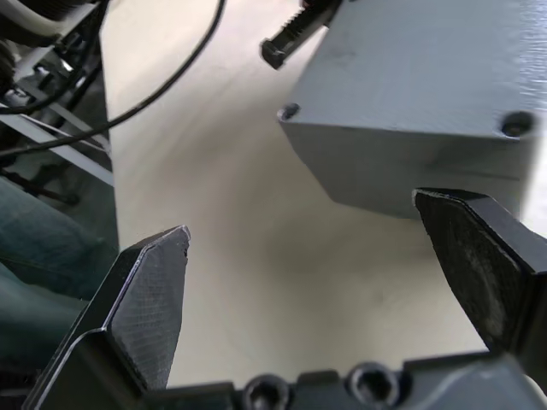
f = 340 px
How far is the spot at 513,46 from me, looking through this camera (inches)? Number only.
3.6

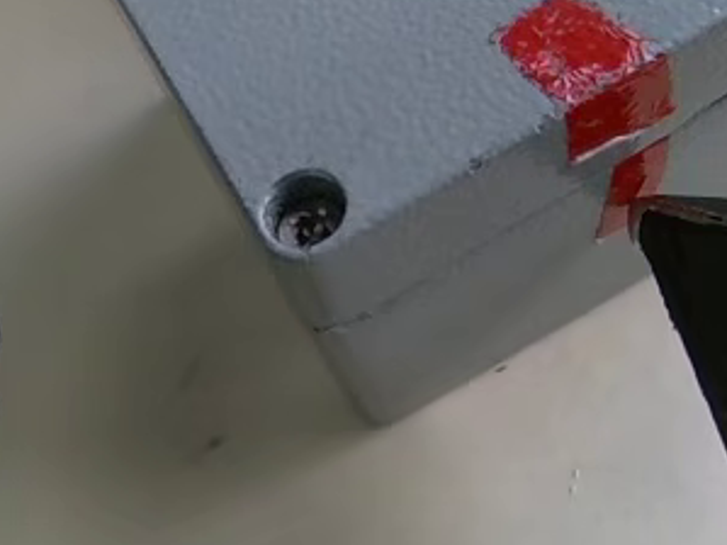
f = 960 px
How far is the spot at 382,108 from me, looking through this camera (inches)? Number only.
3.7

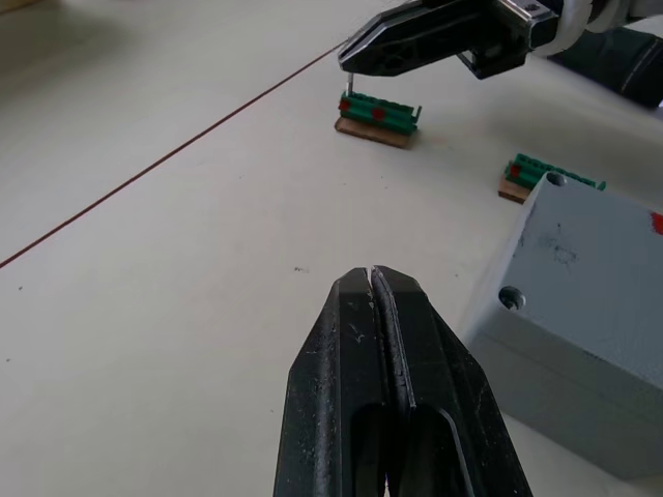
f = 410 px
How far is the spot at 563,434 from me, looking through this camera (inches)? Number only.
5.4

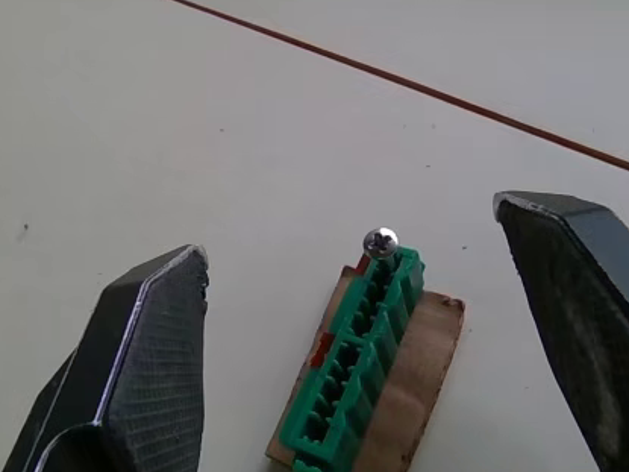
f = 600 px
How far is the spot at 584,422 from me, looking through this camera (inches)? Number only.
3.0

